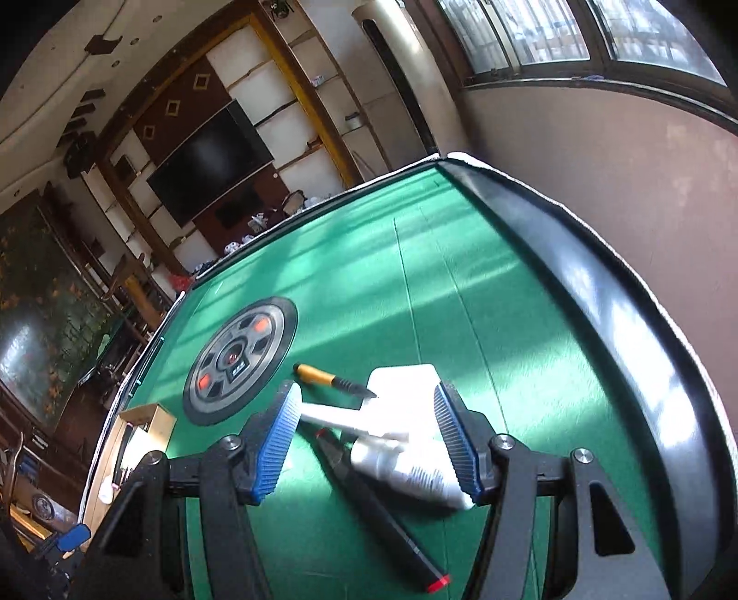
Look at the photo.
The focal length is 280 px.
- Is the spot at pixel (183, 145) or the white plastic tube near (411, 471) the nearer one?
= white plastic tube near (411, 471)
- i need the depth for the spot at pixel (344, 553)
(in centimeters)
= 13.5
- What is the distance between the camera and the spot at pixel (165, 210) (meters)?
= 2.294
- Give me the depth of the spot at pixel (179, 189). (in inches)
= 82.7
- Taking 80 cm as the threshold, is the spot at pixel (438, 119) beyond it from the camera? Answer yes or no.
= Yes.
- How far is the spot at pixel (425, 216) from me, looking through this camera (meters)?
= 0.408
